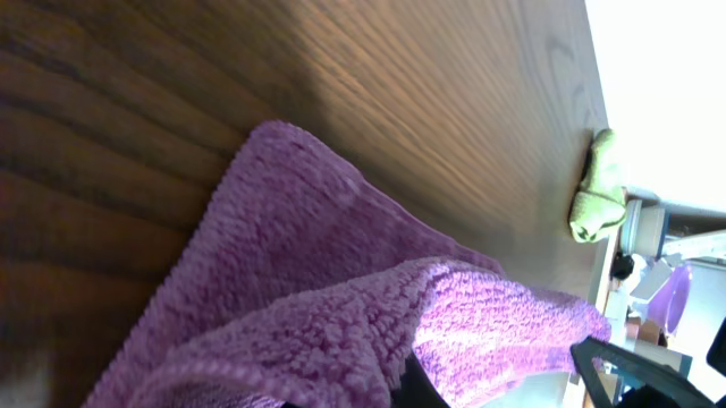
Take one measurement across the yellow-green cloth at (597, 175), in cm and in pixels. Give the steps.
Real size: about 16.0 cm
Edges: (597, 136), (597, 240)
Size in the image = 240 - 136 = 104 px
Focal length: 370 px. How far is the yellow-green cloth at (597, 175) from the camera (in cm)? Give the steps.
Depth = focal length * real size / size in the image = 370 * 16.0 / 104 = 56.9 cm
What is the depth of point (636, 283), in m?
1.151
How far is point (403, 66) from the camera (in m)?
0.169
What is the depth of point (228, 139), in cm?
10.9
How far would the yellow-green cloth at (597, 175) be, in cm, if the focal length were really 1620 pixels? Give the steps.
Depth = focal length * real size / size in the image = 1620 * 16.0 / 104 = 249.2 cm
